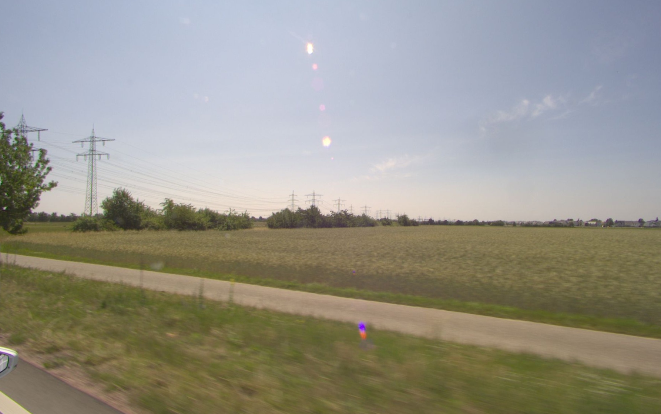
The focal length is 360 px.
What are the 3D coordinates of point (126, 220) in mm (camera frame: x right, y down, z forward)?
(-26475, 1642, 47741)

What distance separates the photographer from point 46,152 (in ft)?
62.2

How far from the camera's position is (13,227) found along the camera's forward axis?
1711cm

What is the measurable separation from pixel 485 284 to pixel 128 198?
50.0 meters

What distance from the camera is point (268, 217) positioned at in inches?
3122

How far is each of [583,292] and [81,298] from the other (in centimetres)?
1226

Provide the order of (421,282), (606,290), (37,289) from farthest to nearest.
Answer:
(421,282) > (606,290) > (37,289)

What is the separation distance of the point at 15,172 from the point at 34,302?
12.6 meters

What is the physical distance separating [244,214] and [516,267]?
6433cm

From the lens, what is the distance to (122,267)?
64.0 feet

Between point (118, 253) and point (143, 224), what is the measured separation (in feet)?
97.7

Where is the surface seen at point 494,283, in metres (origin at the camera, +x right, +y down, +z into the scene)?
(5.13, 2.30, 11.20)

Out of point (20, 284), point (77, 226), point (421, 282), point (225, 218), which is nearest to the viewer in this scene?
point (20, 284)

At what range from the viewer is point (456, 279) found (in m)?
11.6

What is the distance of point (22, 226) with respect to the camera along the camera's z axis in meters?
17.2

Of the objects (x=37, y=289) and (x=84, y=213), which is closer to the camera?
(x=37, y=289)

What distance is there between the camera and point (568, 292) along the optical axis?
9.91 m

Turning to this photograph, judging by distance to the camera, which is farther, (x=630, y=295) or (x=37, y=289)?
(x=630, y=295)

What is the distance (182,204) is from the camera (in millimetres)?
53319

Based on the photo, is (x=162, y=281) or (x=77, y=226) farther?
(x=77, y=226)

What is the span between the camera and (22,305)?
629 centimetres

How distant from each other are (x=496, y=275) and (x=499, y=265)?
9.12ft

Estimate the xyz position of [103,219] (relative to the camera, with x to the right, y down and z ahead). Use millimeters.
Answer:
(-30724, 1594, 50101)
